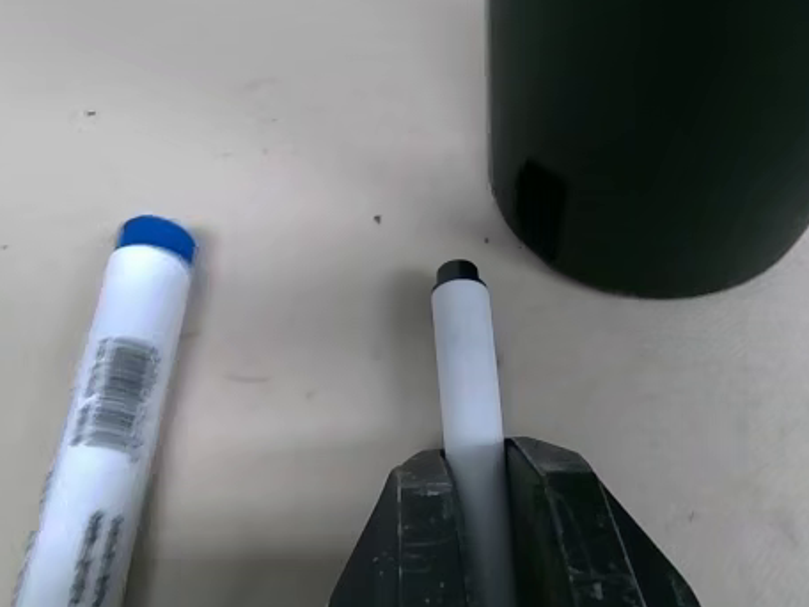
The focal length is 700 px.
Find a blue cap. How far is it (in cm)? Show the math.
Pixel: (146, 229)
Endpoints: (120, 228), (194, 246)
Apparent span = √((194 - 120)² + (246 - 228)²) = 76 px
Real span ≈ 1.3 cm
Depth = focal length × real span / apparent span = 700 × 1.3 / 76 = 12.0 cm
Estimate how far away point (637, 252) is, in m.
0.116
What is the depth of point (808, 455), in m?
0.111
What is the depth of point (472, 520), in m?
0.091
